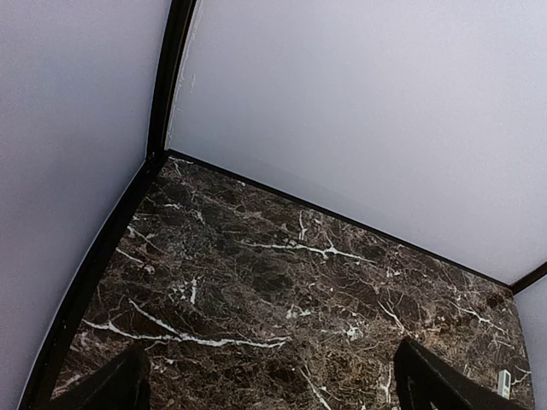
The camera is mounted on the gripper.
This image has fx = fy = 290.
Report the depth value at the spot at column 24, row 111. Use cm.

16.7 cm

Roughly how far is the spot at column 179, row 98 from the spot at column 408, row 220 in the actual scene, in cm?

55.5 cm

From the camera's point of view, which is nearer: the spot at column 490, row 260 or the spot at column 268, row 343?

the spot at column 268, row 343

